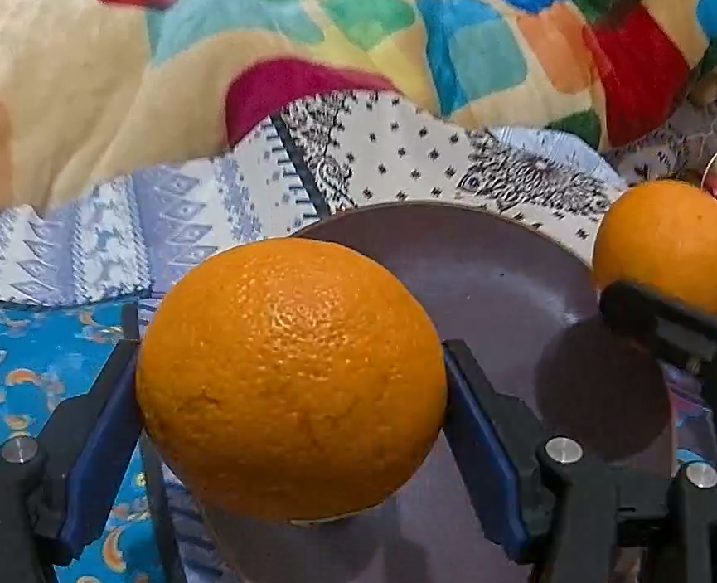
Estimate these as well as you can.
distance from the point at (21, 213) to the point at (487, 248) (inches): 11
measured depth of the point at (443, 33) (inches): 17
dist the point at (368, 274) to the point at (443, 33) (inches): 17
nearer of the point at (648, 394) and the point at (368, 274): point at (368, 274)
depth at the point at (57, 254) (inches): 11
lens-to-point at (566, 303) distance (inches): 9
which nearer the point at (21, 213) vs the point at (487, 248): point at (487, 248)
